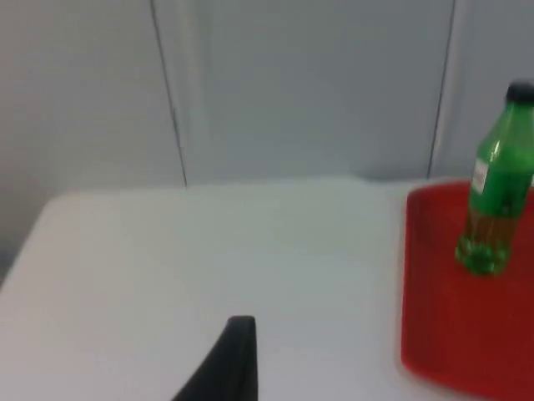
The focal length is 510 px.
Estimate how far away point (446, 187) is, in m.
0.75
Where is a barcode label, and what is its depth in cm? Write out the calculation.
Position in the image: (481, 167)
Opposite edges: (476, 191), (482, 161)
Apparent span = sqrt((482 - 476)**2 + (191 - 161)**2) = 31 px
Actual span ~ 3.5 cm
Depth = focal length * actual span / apparent span = 510 * 3.5 / 31 = 57.6 cm
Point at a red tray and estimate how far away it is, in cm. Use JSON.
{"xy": [468, 325], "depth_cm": 55.5}
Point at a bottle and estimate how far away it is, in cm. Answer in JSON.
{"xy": [503, 173], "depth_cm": 53.1}
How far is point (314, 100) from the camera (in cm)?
73.9
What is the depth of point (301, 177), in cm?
81.6
